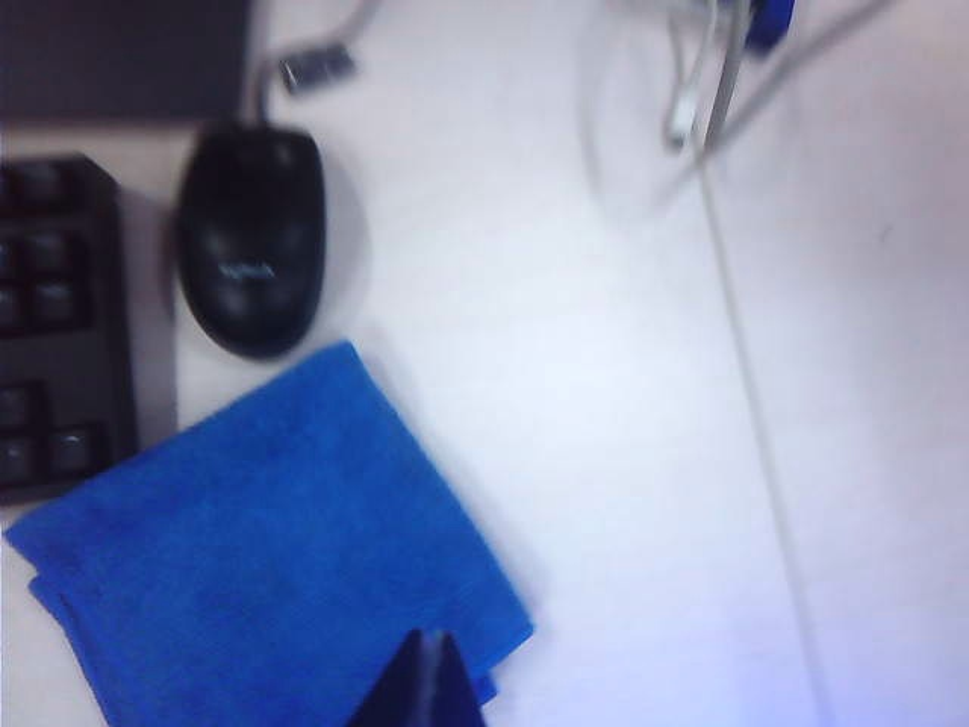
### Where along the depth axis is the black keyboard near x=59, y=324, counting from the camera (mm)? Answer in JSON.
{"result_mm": 265}

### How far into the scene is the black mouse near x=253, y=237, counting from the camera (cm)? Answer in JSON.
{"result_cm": 28.4}

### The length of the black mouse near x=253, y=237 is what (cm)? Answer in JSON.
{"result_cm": 10.6}

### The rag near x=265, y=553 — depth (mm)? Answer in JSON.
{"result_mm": 274}

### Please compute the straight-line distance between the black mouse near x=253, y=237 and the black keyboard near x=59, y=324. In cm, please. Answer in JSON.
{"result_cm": 7.9}

